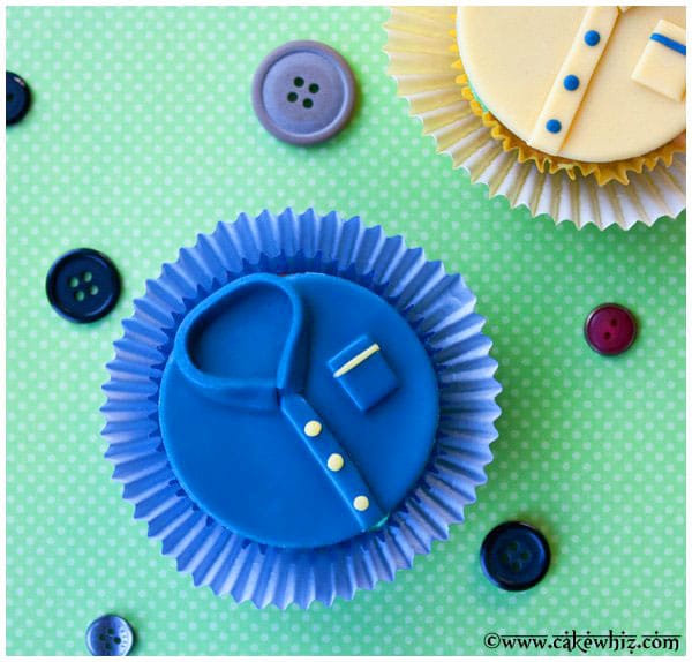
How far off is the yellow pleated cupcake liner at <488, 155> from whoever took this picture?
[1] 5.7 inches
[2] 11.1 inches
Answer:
2
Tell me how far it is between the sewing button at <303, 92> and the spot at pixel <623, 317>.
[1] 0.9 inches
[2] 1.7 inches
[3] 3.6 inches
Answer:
3
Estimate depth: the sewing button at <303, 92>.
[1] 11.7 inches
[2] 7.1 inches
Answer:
1
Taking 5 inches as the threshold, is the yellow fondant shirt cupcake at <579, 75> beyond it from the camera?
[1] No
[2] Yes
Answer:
2
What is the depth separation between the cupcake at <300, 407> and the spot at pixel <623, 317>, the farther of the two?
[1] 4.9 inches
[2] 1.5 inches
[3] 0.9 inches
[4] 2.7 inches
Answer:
2
